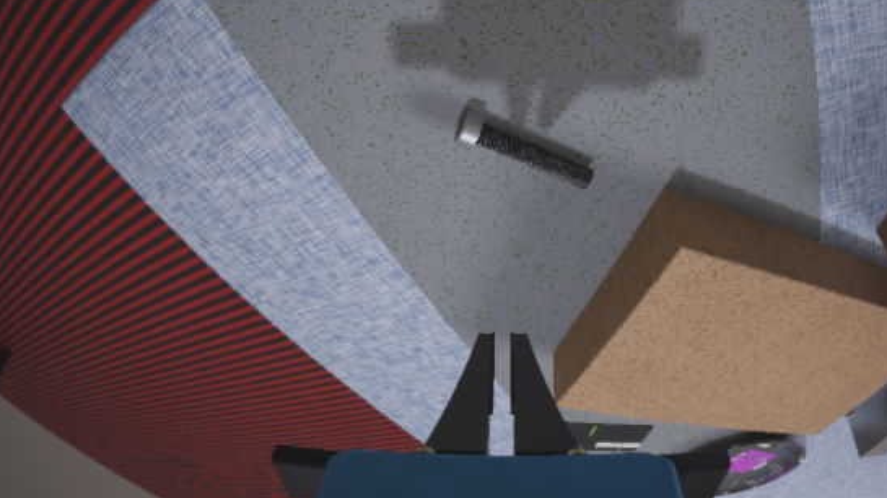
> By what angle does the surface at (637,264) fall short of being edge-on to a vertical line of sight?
Approx. 0°
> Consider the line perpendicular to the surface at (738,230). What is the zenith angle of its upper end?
Approx. 90°
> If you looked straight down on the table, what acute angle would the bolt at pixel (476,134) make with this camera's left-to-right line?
Approx. 21°
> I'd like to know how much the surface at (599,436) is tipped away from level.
Approx. 0°
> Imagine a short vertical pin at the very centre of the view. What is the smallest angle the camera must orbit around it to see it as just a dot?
Approx. 46°
